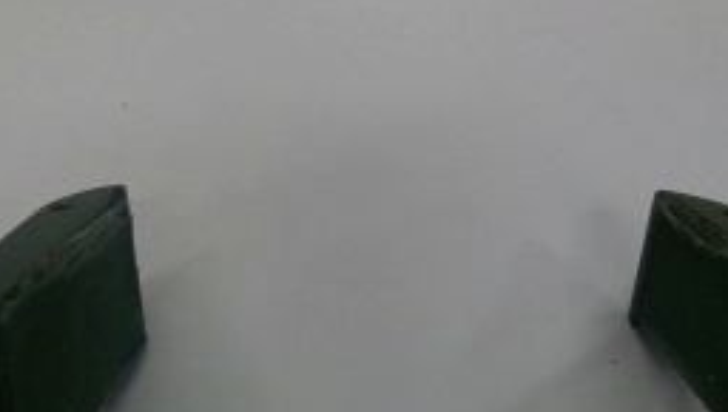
**Question:** Looking at this photo, is the spot at pixel (470, 305) farther from the camera than the spot at pixel (541, 41)? (Y/N)
**Answer:** N.

**Question:** Compute the depth of the spot at pixel (66, 206) in camera coordinates. No need to be exact. Reply in plain English.
**Answer:** Depth: 7 centimetres.

**Question:** Can you tell me whether the spot at pixel (686, 223) or the spot at pixel (174, 348) is closer to the camera? Reply in plain English.
**Answer:** Closer: the spot at pixel (686, 223)

**Question:** Tell me which of the spot at pixel (106, 382) and the spot at pixel (294, 206) sits nearer to the lens. Reply in plain English.
**Answer:** The spot at pixel (106, 382) is closer to the camera.

**Question:** how far between the spot at pixel (66, 206) and the spot at pixel (470, 305)
No need to be exact. Reply in plain English.
**Answer:** Roughly 6 centimetres.

